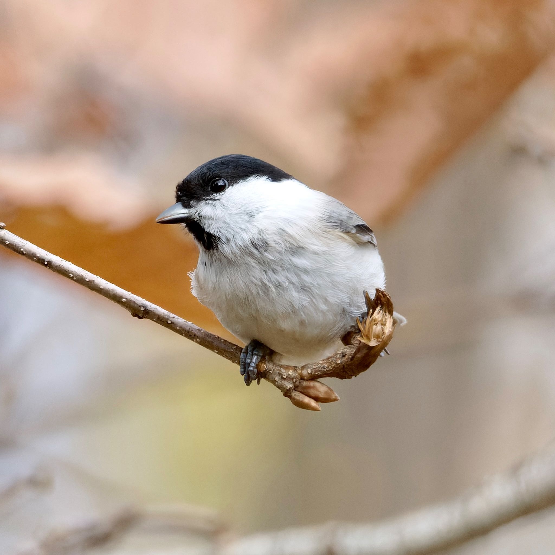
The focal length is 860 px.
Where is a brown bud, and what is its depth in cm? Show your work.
Position in the image: (317, 390)
Edges: (298, 383), (338, 399)
Apparent span = sqrt((338 - 298)^2 + (399 - 383)^2) = 43 px
Actual span ≈ 1.1 cm
Distance = focal length * actual span / apparent span = 860 * 1.1 / 43 = 22.0 cm
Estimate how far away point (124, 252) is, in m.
0.281
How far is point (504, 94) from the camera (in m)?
0.305
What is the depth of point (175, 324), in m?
0.230
